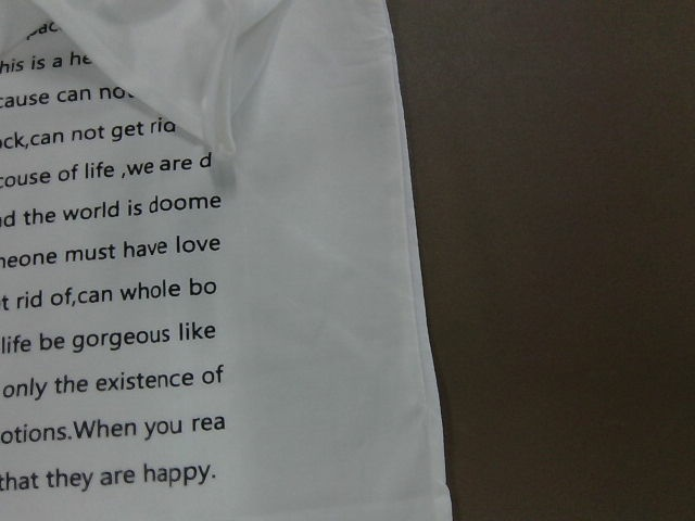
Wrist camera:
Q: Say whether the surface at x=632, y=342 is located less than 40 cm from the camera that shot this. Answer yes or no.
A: yes
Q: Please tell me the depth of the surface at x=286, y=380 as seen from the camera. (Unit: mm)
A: around 249 mm
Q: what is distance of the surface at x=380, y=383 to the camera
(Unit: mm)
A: around 245 mm
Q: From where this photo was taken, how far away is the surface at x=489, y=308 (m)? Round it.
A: around 0.25 m
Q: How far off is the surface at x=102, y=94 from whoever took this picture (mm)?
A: around 278 mm
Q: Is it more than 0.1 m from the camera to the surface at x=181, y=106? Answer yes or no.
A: yes
